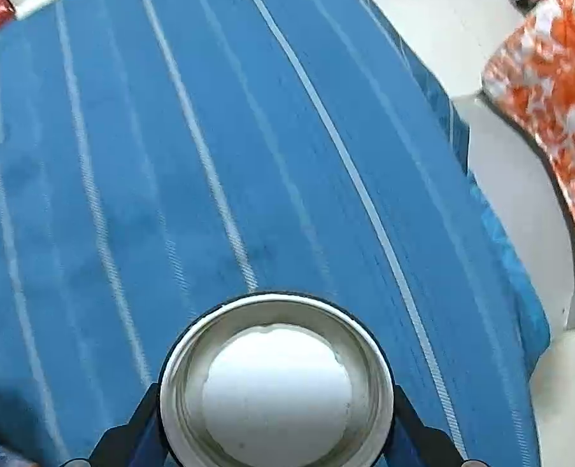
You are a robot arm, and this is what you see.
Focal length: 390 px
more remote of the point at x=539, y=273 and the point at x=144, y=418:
The point at x=539, y=273.
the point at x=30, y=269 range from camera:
192 mm.
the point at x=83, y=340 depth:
181 mm.
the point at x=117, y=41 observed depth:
231 mm.
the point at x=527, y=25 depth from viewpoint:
410 mm.
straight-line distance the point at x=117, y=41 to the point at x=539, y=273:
563 mm.
